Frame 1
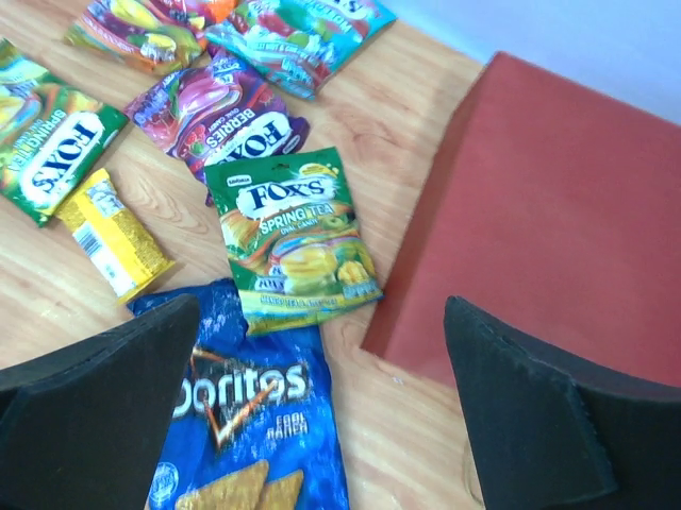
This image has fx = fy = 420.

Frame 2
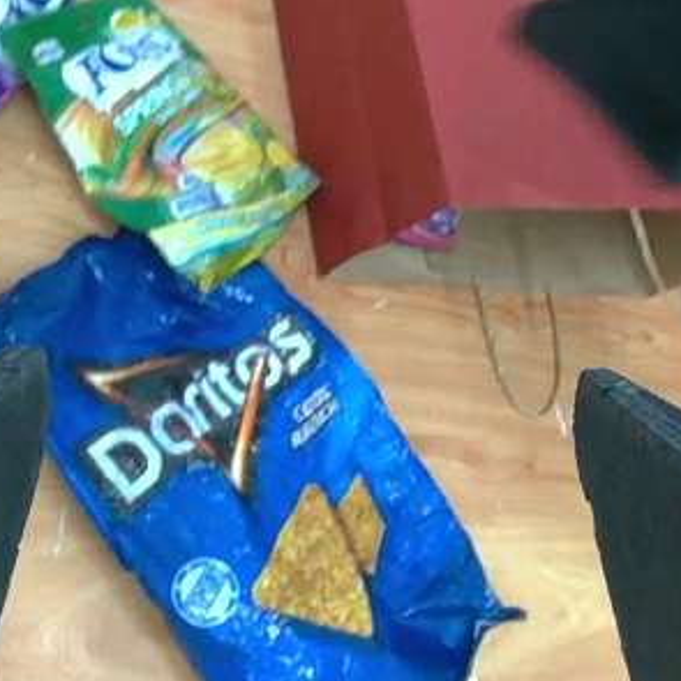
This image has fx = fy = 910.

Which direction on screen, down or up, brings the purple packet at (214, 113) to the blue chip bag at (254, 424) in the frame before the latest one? Down
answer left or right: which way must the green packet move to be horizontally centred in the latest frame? Right
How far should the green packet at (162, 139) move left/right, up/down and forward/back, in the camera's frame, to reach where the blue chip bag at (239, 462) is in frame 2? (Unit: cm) 4.2 cm to the right, then 16.0 cm down, then 3.1 cm back
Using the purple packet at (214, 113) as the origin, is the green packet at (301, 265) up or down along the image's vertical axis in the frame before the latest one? Down
